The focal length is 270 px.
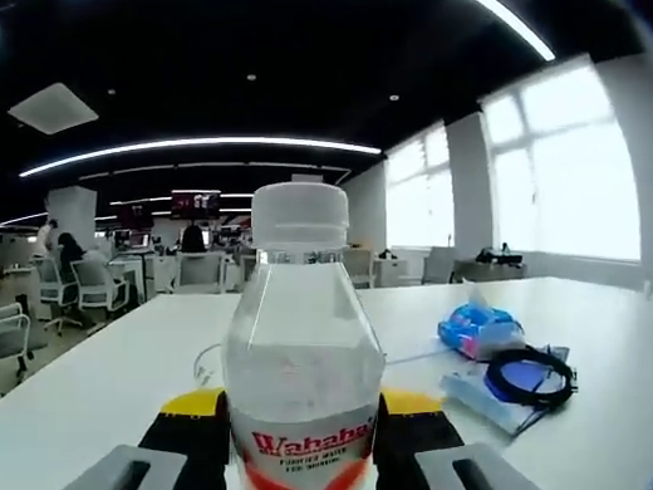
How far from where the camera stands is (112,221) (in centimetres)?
409.2

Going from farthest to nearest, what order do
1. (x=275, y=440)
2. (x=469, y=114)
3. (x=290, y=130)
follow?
(x=290, y=130) → (x=469, y=114) → (x=275, y=440)

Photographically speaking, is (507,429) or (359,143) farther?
(359,143)

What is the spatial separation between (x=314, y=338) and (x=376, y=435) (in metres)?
0.05

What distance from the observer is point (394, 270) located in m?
3.60

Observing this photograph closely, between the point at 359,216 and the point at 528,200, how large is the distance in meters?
4.16

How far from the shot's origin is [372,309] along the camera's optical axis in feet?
2.15

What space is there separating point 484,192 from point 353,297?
130.80 inches

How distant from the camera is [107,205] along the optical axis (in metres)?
4.10

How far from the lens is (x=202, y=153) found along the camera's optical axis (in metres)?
4.55

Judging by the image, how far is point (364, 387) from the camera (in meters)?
0.07

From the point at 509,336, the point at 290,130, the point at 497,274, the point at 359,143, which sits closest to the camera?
the point at 509,336

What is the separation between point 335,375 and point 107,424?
9.80 inches

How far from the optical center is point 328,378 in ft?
0.22

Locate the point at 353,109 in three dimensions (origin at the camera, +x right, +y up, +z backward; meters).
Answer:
(0.434, 2.045, -3.627)

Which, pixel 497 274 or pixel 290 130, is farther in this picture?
pixel 290 130

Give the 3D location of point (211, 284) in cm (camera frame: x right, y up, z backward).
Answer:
(-109.3, -36.7, -233.7)

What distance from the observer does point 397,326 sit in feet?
1.69

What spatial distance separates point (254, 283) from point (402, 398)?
2.73 inches

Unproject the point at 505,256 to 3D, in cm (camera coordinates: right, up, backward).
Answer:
(161.8, -6.9, -199.0)

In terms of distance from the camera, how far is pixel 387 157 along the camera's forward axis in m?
5.17

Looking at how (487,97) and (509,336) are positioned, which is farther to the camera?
(487,97)

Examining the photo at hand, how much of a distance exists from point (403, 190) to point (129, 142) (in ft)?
16.15
